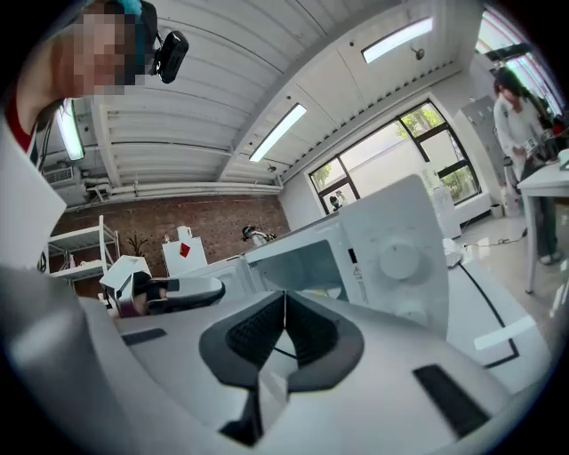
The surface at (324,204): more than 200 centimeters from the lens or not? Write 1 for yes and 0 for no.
1
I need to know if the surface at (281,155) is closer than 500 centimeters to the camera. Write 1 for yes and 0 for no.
1
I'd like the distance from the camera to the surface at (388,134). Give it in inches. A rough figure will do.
73 inches.
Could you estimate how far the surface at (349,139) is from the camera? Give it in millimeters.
2178 millimeters.
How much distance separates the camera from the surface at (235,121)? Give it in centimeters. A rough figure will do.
143 centimeters.
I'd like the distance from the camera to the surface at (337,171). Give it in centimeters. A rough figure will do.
265 centimeters.
